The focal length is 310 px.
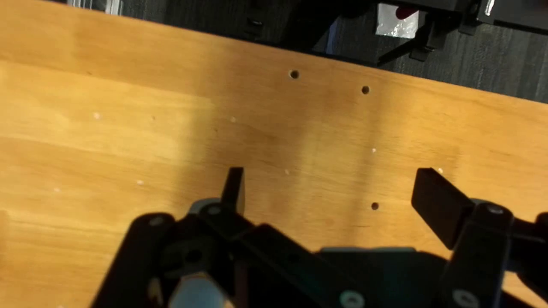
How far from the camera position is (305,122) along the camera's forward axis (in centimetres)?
36.3

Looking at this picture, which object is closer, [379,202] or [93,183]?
[93,183]

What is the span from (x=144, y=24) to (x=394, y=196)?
0.347 m

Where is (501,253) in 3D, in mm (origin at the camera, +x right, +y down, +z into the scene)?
(62, 27, 86)

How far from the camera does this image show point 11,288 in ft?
1.099

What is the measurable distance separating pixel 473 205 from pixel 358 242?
0.895 ft

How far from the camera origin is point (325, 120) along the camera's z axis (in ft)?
1.198

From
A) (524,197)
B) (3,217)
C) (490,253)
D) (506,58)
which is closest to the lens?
(490,253)

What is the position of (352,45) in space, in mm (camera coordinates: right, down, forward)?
(263, -379, 1082)

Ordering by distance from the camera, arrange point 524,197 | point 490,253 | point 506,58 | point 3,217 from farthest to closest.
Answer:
point 506,58 → point 524,197 → point 3,217 → point 490,253

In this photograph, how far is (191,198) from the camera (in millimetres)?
354

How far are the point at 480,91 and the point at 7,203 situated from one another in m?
0.548

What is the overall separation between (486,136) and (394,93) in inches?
5.14

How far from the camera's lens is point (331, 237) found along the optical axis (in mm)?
374

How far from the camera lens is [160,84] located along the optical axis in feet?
1.127

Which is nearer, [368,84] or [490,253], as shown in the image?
[490,253]

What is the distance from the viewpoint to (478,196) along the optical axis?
39.4cm

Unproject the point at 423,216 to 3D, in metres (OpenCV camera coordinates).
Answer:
(0.071, 0.029, 0.151)

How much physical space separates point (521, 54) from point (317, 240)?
1.228 meters

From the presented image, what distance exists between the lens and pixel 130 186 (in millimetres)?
344

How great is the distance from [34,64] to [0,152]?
0.328ft

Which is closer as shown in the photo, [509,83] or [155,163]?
[155,163]

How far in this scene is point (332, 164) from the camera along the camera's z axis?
369mm
